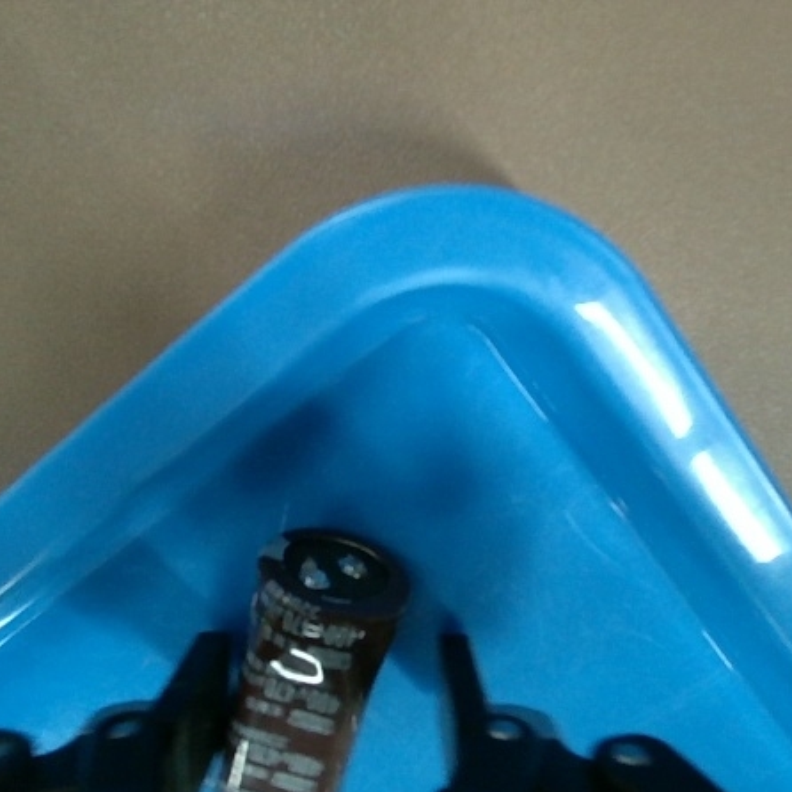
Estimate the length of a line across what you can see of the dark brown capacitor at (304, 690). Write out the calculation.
Physical size ≈ 2.4 cm
Edge pixels: (242, 670), (362, 710)
Size in pixels = √((362 − 242)² + (710 − 670)²) = 126 px
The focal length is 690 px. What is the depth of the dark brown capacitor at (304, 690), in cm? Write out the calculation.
Distance = focal length × physical size ÷ size in pixels = 690 × 2.4 ÷ 126 = 13.1 cm
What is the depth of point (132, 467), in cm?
10.7
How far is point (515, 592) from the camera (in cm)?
14.7
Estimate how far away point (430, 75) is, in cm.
11.5
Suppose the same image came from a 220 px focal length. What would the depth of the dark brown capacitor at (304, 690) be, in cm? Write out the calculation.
Distance = focal length × physical size ÷ size in pixels = 220 × 2.4 ÷ 126 = 4.2 cm
